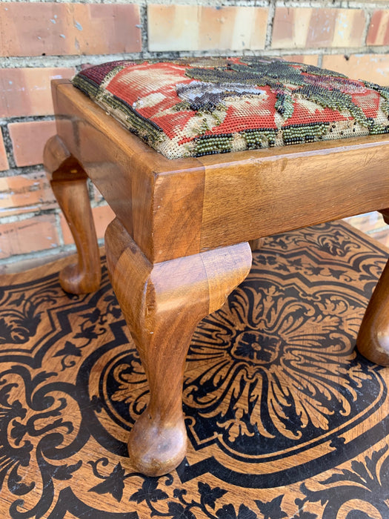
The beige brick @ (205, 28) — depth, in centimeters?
about 96.3 centimeters
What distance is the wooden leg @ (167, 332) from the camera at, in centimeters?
about 58.0 centimeters
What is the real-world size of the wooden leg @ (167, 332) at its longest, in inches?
about 8.8 inches
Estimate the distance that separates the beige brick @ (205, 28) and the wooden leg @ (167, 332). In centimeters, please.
about 60.5 centimeters
